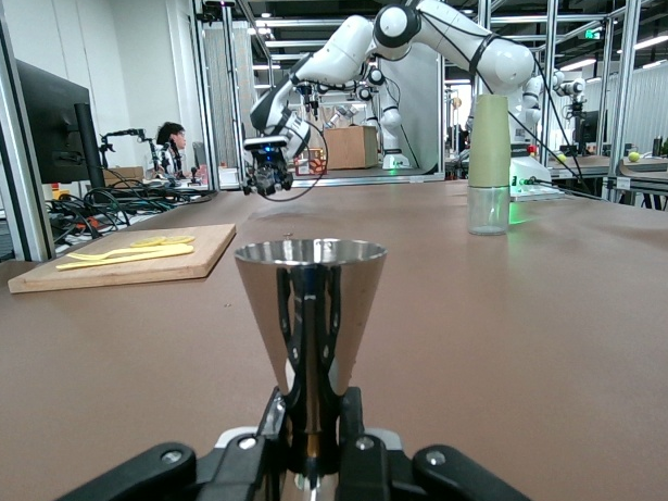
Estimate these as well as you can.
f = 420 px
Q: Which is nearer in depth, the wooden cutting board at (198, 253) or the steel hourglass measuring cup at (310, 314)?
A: the steel hourglass measuring cup
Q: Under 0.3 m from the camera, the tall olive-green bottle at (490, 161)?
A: no
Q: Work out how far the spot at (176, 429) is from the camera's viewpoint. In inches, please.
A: 9.7 in
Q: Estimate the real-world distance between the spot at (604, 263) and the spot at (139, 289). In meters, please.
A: 0.586 m
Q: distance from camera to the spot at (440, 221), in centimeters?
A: 88.4 cm
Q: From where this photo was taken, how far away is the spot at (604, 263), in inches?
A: 20.8 in
